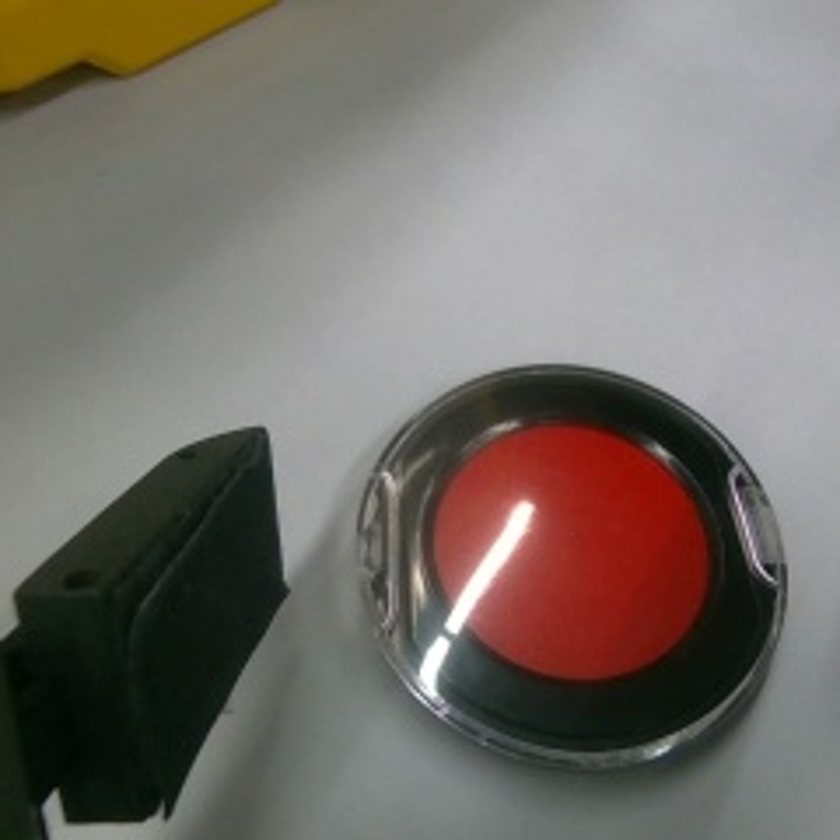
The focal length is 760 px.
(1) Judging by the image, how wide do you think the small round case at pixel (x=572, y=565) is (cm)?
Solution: 6.3 centimetres
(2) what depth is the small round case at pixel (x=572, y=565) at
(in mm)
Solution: 111 millimetres
